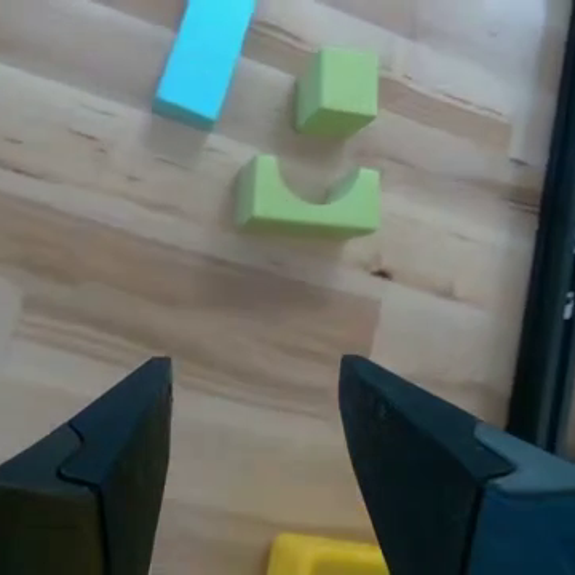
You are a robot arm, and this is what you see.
**Question:** how much up/down does the arm need to go, in the end effector's frame, to face the teal bar straight on
I need it in inches. Format: JSON Positive means down.
**Answer:** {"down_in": -2.8}

**Question:** how much up/down does the arm need to go, in the end effector's frame, to face the green cube straight on
I need it in inches. Format: JSON Positive means down.
**Answer:** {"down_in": -2.3}

**Question:** Are the gripper fingertips closer than 8.1 inches to the green arch block? Format: JSON
**Answer:** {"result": true}

**Question:** Along the gripper's pointing direction, would the teal bar lie beyond a 10 inches advance? Format: JSON
**Answer:** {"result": false}

**Question:** Along the line the hand is pointing, how far ahead of the fingertips does the green cube lie, in inches? Format: JSON
**Answer:** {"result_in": 6.3}

**Question:** What lateral offset separates the green cube from the gripper's fingertips, in inches? Format: JSON Positive means left.
**Answer:** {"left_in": -1.8}

**Question:** Determine if the teal bar is positioned left of the end effector. Format: JSON
**Answer:** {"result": true}

